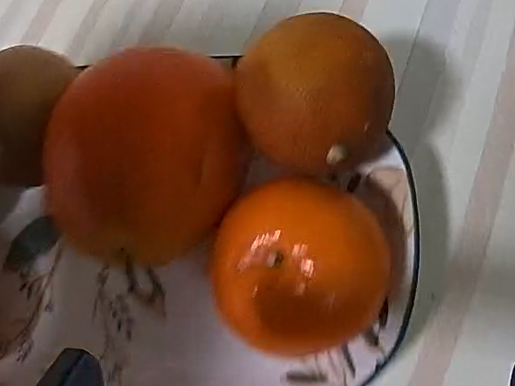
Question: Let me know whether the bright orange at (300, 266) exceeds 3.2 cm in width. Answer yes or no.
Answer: Yes

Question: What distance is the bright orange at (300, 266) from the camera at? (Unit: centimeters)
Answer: Maybe 16.7 cm.

